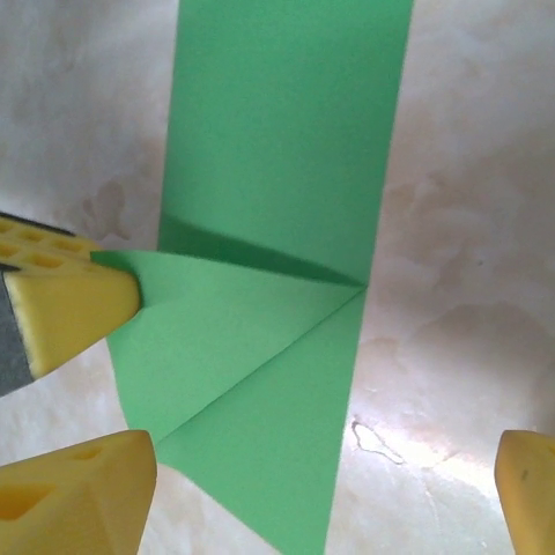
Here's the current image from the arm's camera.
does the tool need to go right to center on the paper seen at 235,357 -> No.
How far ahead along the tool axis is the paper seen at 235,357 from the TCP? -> Roughly 6.0 cm.
